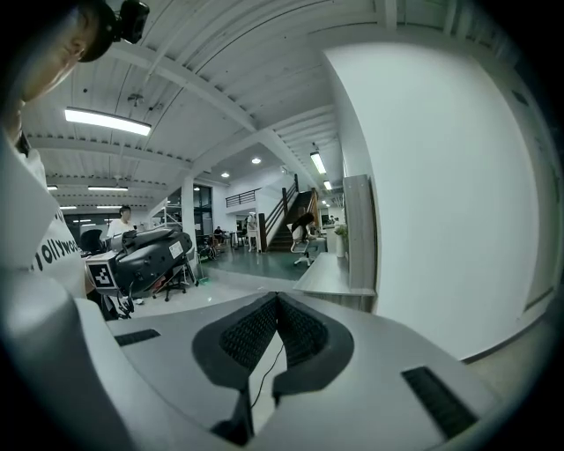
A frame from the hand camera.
[request] Which lies at a shorter distance from the camera: the spot at (263, 229) or the spot at (212, 128)?
A. the spot at (212, 128) B. the spot at (263, 229)
[reply] A
[request] Which lies at a shorter distance from the camera: the spot at (183, 182) or the spot at (210, 158)?
A. the spot at (210, 158) B. the spot at (183, 182)
[reply] A
[request] Okay, how far behind the spot at (320, 107) does the spot at (250, 135) sit?
A. 73 cm B. 34 cm C. 50 cm
[reply] C
[request] The spot at (170, 132) is how far from the camera?
A. 162 cm B. 45 cm C. 86 cm
[reply] A
[request] how far apart the spot at (212, 128) and the spot at (320, 107)
A. 298 cm B. 176 cm
[reply] B
[request] Distance of the spot at (170, 132) relative to the spot at (250, 135)?
A. 145 cm B. 310 cm
[reply] A
